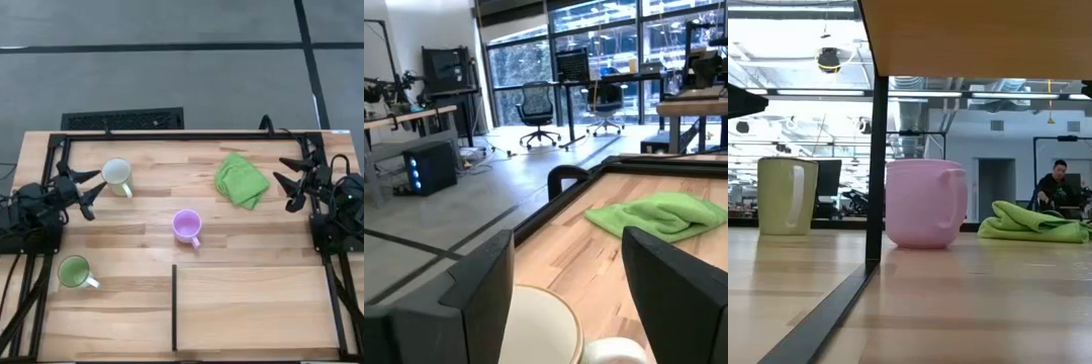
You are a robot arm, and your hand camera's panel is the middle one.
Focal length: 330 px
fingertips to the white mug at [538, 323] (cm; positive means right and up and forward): -0.9, -8.6, 5.5
